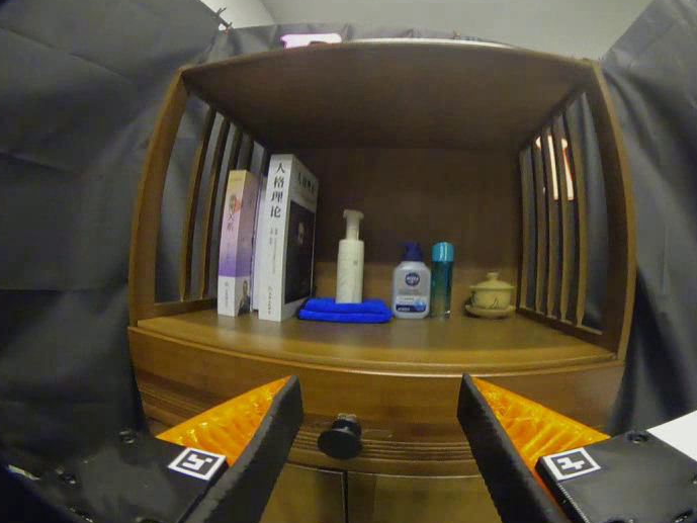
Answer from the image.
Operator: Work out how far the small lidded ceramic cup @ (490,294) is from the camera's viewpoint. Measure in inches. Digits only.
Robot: 22.6
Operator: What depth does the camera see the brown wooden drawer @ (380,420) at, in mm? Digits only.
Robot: 282
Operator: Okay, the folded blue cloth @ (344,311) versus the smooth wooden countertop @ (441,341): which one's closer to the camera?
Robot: smooth wooden countertop
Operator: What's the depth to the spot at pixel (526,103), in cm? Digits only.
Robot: 40.9
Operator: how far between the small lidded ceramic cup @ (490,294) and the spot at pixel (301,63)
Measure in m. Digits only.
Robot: 0.546
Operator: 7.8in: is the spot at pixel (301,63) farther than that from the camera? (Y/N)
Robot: Y
